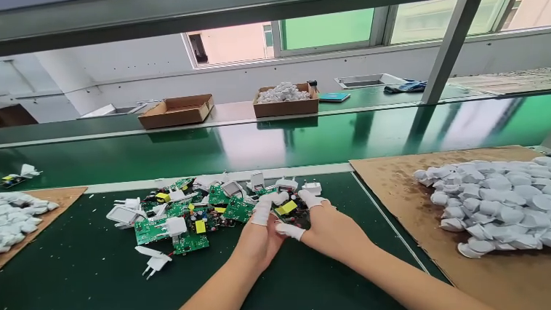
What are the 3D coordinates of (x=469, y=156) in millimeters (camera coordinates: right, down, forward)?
(418, 6, 532)

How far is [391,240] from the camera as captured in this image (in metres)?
0.338

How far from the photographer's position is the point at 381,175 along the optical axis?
19.13 inches

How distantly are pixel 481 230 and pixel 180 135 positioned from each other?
0.990 meters

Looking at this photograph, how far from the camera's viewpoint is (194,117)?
90.9 centimetres

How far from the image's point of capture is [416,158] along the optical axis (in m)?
0.546

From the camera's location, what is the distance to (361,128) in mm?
3050

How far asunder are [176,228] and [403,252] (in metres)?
0.321

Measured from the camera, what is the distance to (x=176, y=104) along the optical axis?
3.860 ft

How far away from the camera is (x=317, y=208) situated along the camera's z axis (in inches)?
11.61

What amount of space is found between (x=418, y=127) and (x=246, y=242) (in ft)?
3.212

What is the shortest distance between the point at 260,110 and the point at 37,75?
213.7cm

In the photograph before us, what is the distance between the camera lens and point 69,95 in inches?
78.97

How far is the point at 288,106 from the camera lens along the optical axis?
0.853 meters

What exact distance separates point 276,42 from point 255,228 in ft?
7.332

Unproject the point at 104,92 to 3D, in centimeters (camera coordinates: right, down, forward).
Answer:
(-194.1, -94.1, 244.9)

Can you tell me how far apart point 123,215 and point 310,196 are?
303 millimetres

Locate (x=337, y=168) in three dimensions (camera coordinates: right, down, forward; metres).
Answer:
(0.134, 0.039, 0.514)
